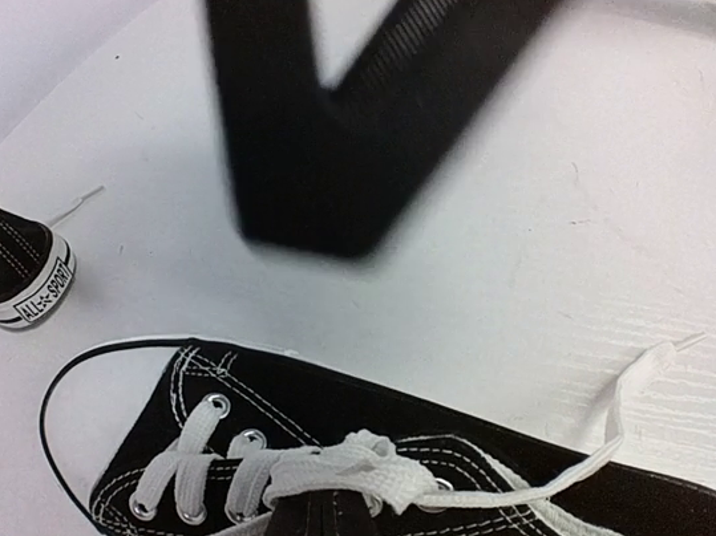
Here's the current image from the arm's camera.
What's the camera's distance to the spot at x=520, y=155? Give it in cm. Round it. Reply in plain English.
I'd estimate 22 centimeters.
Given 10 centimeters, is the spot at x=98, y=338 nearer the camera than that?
no
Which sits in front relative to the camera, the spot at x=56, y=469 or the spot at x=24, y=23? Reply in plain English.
It looks like the spot at x=56, y=469 is nearer.
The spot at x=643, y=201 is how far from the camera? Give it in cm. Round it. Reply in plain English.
It's about 19 centimeters away.
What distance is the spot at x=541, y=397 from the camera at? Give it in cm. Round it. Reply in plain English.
I'd estimate 15 centimeters.
